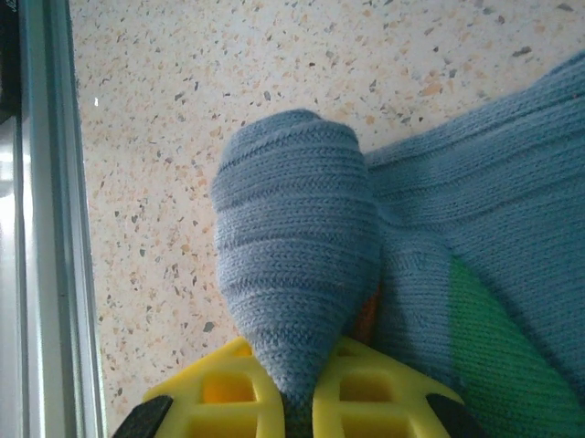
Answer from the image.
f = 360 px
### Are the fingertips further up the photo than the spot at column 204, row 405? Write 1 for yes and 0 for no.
1

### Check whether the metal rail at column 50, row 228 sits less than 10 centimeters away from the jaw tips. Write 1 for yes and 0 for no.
0

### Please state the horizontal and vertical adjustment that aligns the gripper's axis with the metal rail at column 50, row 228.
left 14.2 centimeters, down 2.1 centimeters

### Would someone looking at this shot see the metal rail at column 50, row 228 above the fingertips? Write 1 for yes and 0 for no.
1

